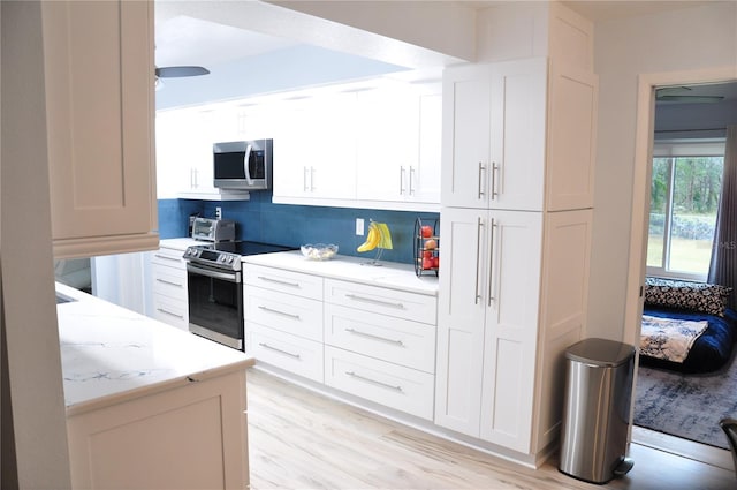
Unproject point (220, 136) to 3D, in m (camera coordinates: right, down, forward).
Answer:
(-1.26, -0.92, 4.95)

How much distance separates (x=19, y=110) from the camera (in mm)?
1321

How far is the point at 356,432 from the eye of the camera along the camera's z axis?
11.3 feet

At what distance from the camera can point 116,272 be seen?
17.4 ft

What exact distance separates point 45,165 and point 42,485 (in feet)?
2.52

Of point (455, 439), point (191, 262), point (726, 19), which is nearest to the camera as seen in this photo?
point (726, 19)

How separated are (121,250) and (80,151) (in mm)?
289

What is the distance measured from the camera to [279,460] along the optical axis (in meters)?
3.12

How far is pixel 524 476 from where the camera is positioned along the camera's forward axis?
298cm

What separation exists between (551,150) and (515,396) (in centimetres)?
127

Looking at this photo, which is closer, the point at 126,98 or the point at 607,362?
the point at 126,98

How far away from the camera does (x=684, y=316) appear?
17.7ft

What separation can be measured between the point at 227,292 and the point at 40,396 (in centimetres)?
315

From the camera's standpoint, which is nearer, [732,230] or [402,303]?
[402,303]

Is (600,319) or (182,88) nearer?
(600,319)

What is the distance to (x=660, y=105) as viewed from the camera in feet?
20.8

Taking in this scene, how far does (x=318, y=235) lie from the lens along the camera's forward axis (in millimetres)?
4770

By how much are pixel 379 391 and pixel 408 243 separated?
109cm

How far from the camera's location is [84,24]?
1.50 metres

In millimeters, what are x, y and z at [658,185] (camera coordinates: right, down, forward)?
(3320, -686, 6652)

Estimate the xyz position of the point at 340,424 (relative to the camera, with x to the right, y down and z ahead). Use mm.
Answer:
(-173, 1102, 3561)

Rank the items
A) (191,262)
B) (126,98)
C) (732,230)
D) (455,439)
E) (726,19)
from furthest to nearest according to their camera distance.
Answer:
(732,230)
(191,262)
(455,439)
(726,19)
(126,98)

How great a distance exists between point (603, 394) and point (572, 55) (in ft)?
5.70
